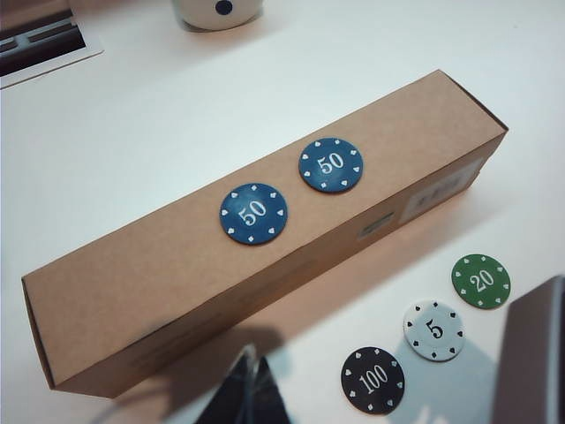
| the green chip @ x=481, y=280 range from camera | 10.9 in |
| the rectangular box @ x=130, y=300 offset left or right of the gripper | Left: 2.9 in |
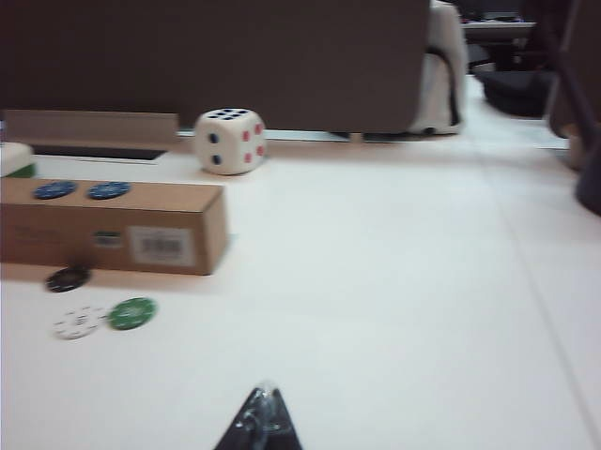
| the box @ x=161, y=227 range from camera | 15.4 in |
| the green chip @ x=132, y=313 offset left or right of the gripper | Left: 5.5 in |
